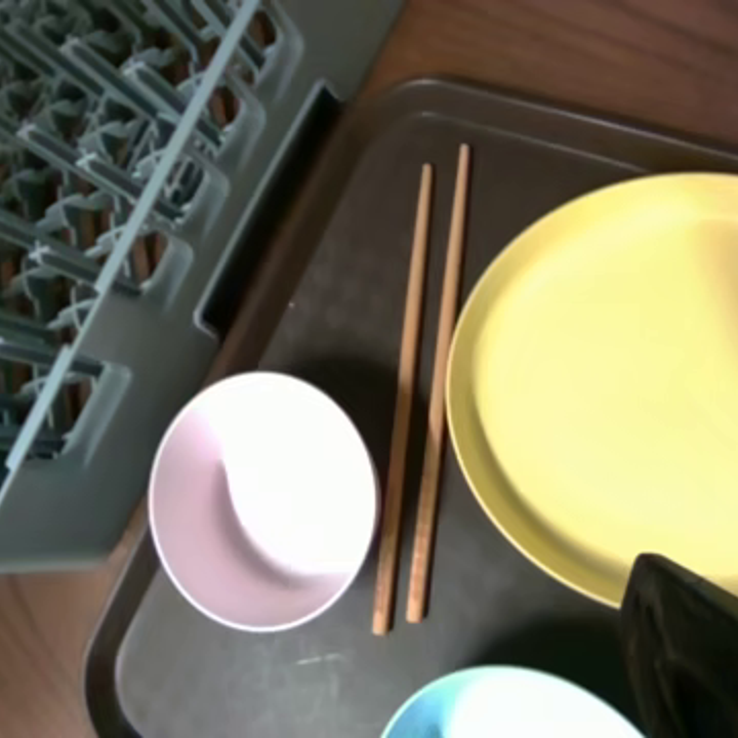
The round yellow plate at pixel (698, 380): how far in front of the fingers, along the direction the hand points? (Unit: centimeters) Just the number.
18.7
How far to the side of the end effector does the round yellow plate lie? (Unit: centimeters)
right 17.7
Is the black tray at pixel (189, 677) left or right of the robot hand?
left
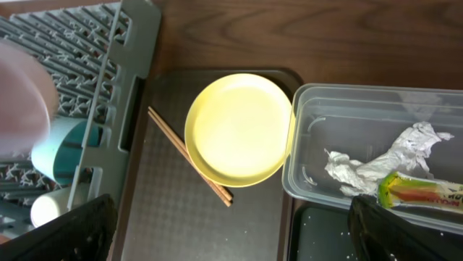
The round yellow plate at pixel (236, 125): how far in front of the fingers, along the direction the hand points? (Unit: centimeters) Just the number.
29.5
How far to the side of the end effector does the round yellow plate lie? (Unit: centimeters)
right 1.1
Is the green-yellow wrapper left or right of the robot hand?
right
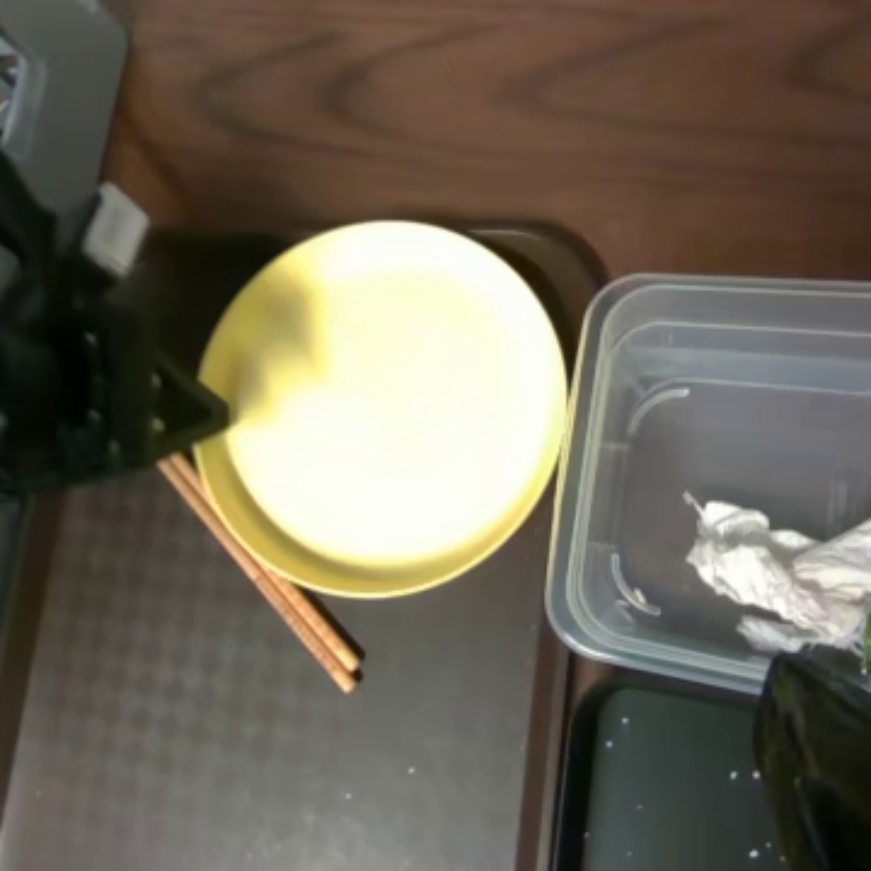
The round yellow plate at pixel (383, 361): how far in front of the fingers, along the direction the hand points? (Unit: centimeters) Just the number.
31.0
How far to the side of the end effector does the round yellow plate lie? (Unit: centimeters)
right 1.1
